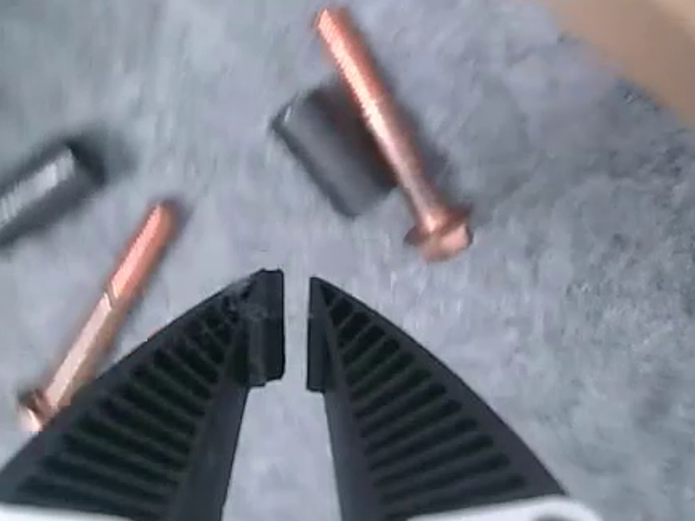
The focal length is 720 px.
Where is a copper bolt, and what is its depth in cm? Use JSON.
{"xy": [442, 234], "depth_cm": 19.3}
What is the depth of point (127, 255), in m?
0.197
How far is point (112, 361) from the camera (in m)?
0.210
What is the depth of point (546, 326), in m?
0.218
